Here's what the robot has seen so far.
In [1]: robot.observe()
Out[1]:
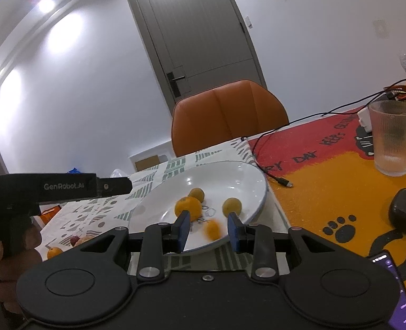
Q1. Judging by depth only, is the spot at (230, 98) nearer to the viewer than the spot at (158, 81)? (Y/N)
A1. Y

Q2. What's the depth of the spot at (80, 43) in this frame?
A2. approx. 1.41 m

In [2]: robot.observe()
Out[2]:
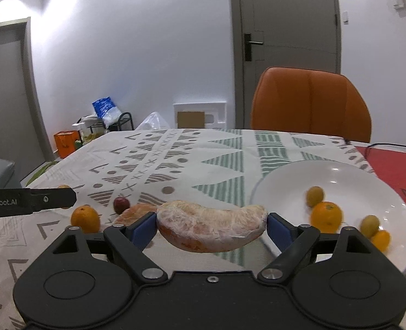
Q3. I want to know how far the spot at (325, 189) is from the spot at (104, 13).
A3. approx. 2.26 m

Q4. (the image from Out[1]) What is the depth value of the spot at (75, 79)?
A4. approx. 1.55 m

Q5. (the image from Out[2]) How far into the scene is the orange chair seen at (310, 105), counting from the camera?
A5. approx. 0.66 m

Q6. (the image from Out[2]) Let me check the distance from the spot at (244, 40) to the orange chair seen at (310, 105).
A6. approx. 1.03 m

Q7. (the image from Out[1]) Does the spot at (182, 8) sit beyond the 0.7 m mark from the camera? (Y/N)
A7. Y

